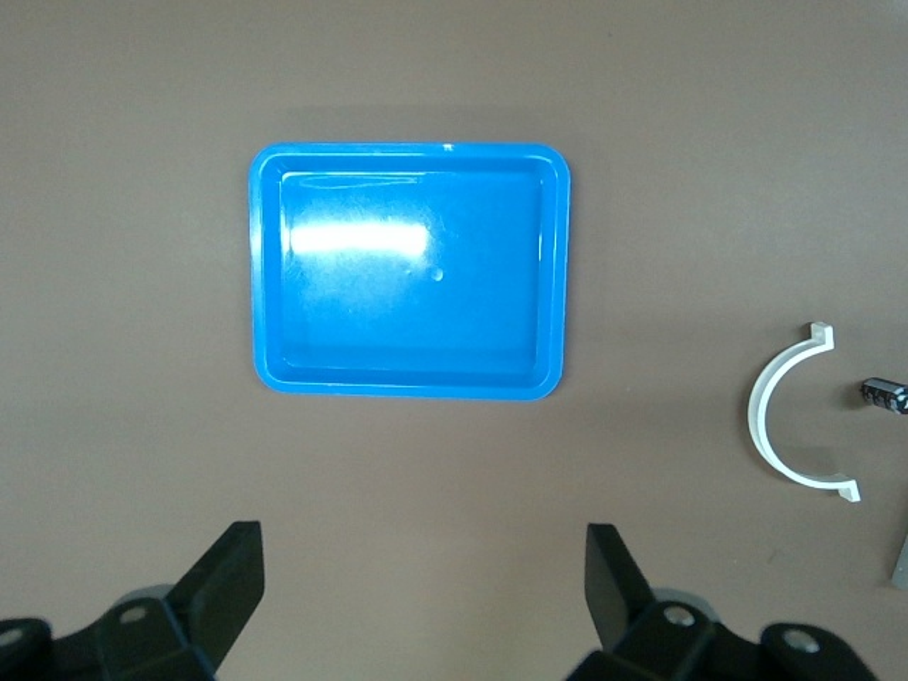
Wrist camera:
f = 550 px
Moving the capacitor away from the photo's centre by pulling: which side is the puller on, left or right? right
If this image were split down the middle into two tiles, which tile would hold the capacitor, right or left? right
